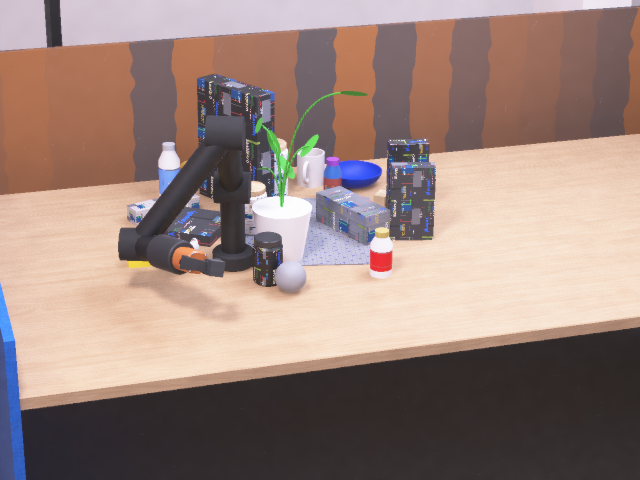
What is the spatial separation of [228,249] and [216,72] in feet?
2.433

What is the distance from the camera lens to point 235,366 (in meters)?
2.835

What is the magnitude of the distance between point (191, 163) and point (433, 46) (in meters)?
1.147

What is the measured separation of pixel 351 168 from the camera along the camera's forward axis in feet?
12.340

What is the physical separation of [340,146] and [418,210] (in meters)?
0.669

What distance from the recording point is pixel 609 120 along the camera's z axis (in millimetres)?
4204

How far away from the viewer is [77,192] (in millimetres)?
3649

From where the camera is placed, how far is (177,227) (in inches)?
133.25

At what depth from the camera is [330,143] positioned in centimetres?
398.0

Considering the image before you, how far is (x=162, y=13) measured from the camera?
603.0cm

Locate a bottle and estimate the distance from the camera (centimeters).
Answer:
(381, 254), 318.5 centimeters

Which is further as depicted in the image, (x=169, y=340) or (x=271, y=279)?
(x=271, y=279)

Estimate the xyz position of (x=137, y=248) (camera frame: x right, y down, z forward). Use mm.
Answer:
(-370, 17, 3042)

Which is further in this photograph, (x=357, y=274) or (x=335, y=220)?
(x=335, y=220)

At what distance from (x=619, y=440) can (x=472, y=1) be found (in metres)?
2.571

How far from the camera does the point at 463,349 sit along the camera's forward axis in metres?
2.958

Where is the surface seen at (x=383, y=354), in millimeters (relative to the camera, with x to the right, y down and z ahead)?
(123, 222, 2908)

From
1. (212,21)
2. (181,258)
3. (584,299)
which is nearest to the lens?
(181,258)
